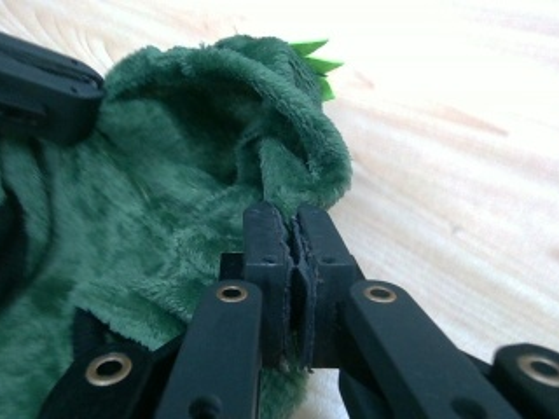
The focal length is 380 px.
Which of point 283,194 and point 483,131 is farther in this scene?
point 483,131

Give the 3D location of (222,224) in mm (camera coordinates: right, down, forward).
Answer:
(-21, 5, 135)

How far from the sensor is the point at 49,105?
11.0 centimetres

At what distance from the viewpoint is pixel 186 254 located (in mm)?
131

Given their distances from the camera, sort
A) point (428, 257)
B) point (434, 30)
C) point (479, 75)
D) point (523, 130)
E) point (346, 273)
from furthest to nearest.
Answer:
point (434, 30)
point (479, 75)
point (523, 130)
point (428, 257)
point (346, 273)

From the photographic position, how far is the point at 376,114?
207mm

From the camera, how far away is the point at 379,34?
244 mm

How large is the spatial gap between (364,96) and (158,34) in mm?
157

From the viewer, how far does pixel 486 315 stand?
148mm

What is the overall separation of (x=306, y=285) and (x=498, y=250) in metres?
0.115

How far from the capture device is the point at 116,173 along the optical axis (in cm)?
14.9

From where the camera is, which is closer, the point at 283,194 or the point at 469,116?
the point at 283,194

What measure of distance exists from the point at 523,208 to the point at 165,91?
158mm

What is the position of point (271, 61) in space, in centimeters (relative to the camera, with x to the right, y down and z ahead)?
(-0.3, -4.5, 11.5)

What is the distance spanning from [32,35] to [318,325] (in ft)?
1.079

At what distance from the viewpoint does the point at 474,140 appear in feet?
0.631

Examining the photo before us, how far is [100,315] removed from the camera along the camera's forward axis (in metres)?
0.126
